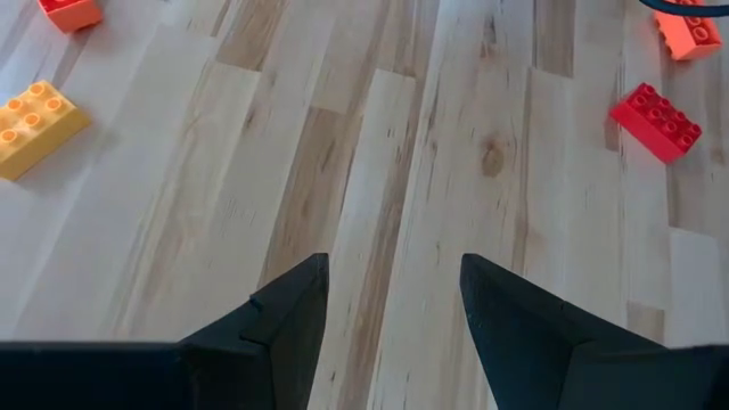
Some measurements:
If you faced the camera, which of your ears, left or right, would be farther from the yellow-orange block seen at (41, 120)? left
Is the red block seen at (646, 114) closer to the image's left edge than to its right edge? no
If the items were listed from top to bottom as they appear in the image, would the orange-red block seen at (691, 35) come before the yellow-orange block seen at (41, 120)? yes
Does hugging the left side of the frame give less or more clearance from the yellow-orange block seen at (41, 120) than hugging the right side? less
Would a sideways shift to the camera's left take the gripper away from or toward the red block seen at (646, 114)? away from
